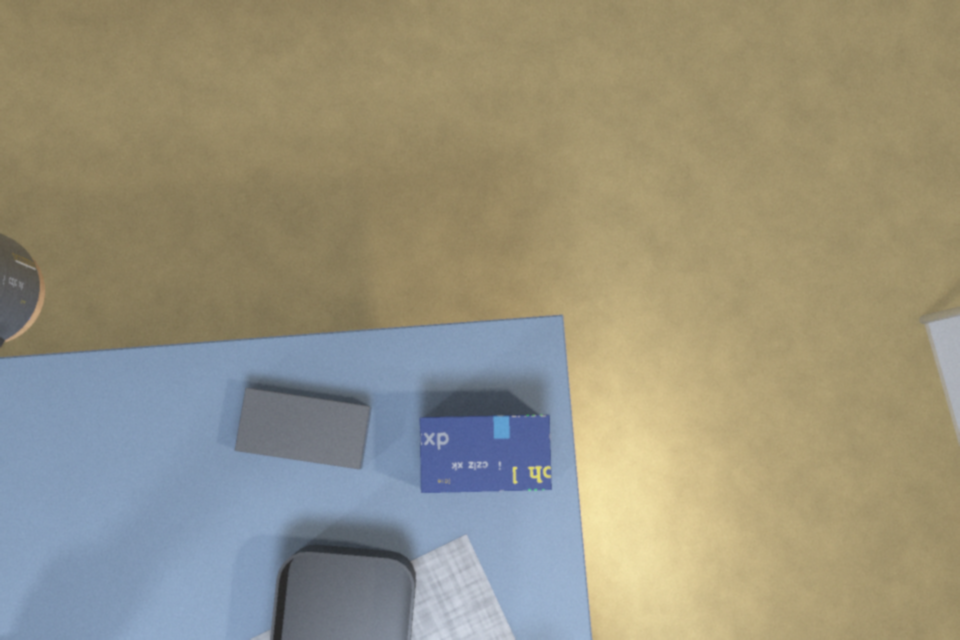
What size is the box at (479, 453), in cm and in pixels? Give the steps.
Real size ≈ 11.4 cm
Opposite edges: (420, 455), (550, 452)
Size in the image = √((550 − 420)² + (455 − 452)²) = 130 px
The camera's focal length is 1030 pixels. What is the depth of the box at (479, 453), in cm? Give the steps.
Distance from the camera = focal length × real size / size in the image = 1030 × 11.4 / 130 = 90.3 cm
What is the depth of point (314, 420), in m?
0.949
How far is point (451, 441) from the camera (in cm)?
90.4
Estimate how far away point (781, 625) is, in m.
1.747
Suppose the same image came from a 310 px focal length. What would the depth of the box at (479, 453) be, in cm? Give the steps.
Distance from the camera = focal length × real size / size in the image = 310 × 11.4 / 130 = 27.2 cm
